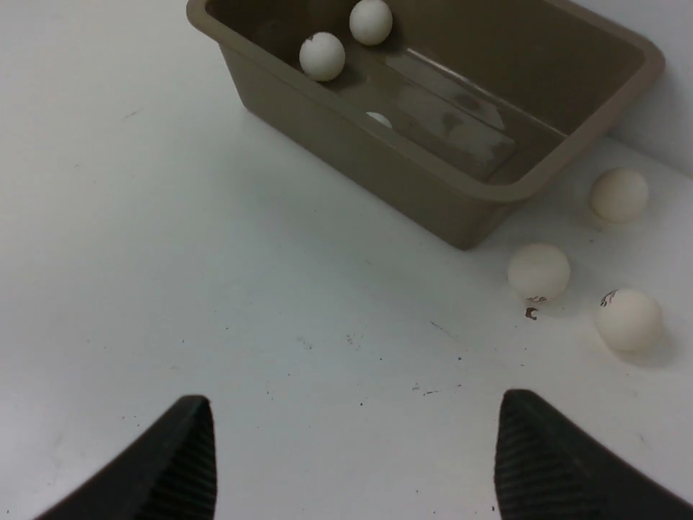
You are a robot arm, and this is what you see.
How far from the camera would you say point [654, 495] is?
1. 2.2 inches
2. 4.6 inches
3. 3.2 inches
3
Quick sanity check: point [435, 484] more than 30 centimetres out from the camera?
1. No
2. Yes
2
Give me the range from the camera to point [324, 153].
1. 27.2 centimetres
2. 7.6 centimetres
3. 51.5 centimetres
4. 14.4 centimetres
3
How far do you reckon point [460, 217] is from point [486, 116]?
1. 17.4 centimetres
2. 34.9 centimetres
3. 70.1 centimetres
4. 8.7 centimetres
1
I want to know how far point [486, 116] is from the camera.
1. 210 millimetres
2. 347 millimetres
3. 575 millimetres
3
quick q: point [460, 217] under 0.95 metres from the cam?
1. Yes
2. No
1
